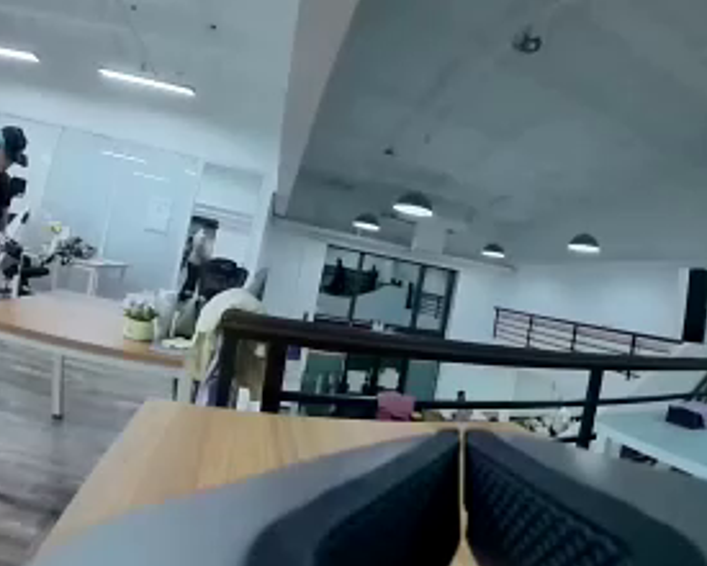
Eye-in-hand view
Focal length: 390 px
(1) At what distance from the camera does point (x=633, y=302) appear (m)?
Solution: 5.119m
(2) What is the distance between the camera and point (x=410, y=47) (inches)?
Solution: 128.9in
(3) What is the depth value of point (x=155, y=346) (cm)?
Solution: 154.0cm
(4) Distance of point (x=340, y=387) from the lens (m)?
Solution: 7.863m
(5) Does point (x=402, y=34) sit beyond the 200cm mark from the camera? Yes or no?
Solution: Yes
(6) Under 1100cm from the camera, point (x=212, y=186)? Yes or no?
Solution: Yes
